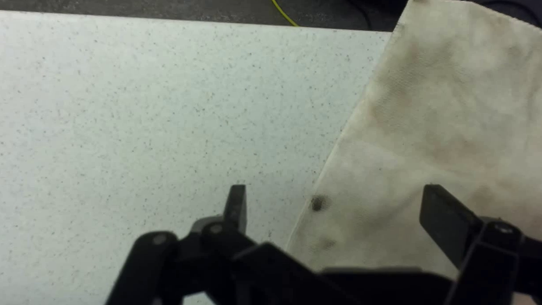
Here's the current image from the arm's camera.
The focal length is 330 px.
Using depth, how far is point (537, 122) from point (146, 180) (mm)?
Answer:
334mm.
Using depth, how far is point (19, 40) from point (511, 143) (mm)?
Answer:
417mm.
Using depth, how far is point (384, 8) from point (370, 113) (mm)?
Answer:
943mm.
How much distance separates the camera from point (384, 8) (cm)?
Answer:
106cm.
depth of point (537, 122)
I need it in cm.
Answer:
27cm.
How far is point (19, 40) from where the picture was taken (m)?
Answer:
0.27m.
